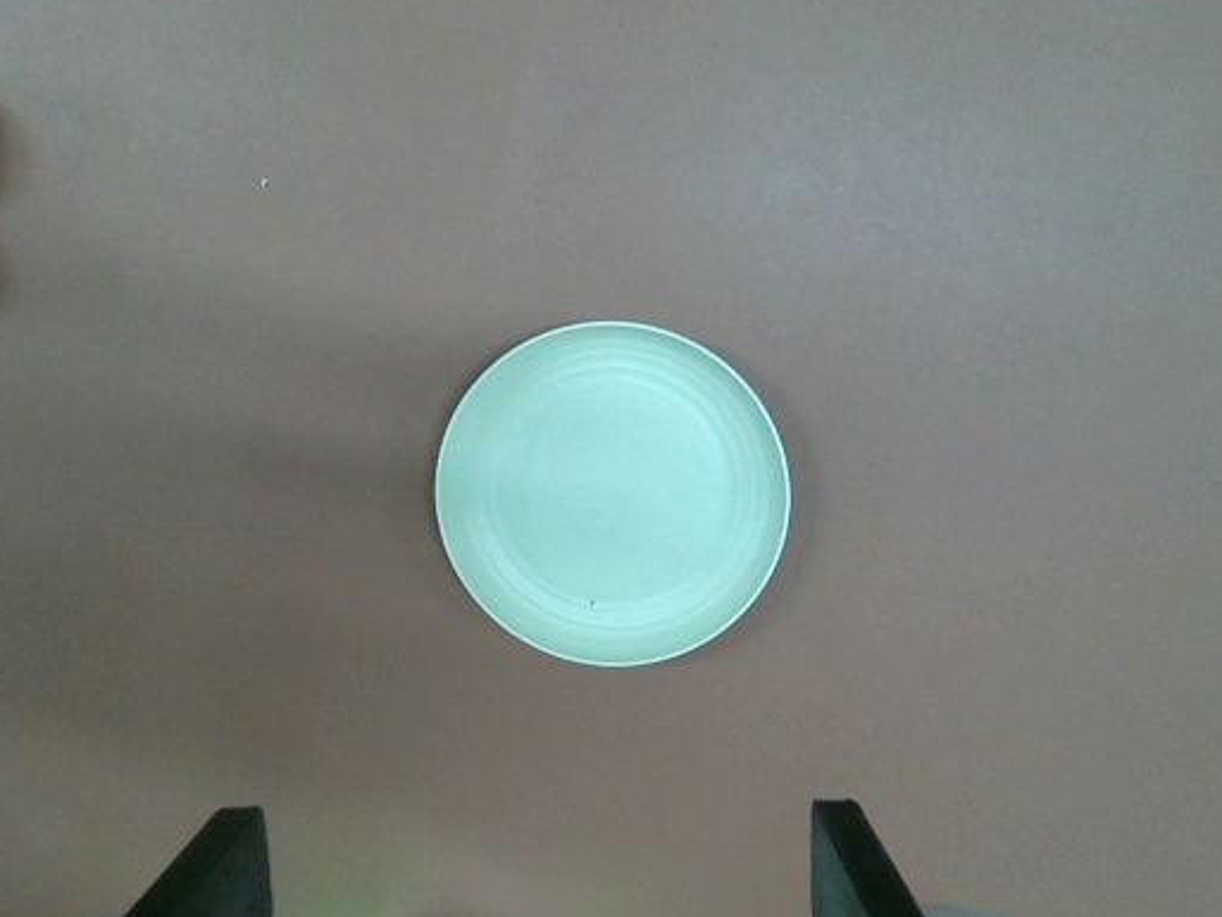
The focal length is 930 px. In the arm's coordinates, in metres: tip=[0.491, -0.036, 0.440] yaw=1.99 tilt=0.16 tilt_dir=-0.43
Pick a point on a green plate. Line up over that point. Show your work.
Green plate: pixel (613, 482)
Where the gripper would land: (660, 426)
Gap right in the picture: about -0.031 m
Gap up in the picture: about -0.037 m
Picture right, in the arm's axes = (cos(yaw), sin(yaw)) = (cos(1.99), sin(1.99)) = (-0.407, 0.913)
Picture up, in the arm's axes = (-sin(yaw), cos(yaw)) = (-0.913, -0.407)
Move = gap right * picture right + gap up * picture up = -0.031 * (-0.407, 0.913) + (-0.037) * (-0.913, -0.407) = (0.046, -0.013) m
Target = tip + move = (0.491, -0.036) + (0.046, -0.013) = (0.537, -0.049) m
Length of the move = sqrt(0.046^2 + (-0.013)^2) = 0.048 m
Lined up to begin with (within 0.02 m)? 0.048 >= 0.02, so no
